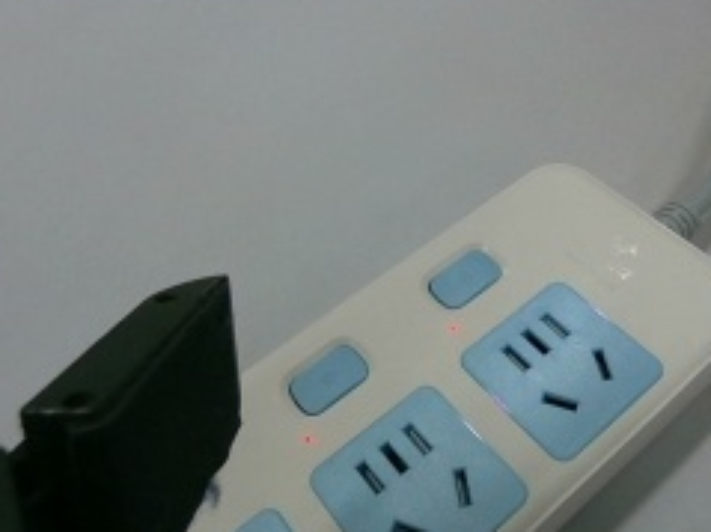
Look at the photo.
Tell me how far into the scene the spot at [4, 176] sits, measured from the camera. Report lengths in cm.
25.9
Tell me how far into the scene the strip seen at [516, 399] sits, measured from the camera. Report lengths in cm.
14.4
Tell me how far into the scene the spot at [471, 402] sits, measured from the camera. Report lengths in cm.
14.5
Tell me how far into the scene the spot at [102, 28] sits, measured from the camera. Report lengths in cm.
31.1
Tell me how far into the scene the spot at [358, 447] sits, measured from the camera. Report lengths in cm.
14.3
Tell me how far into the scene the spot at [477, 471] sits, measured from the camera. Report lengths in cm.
13.6
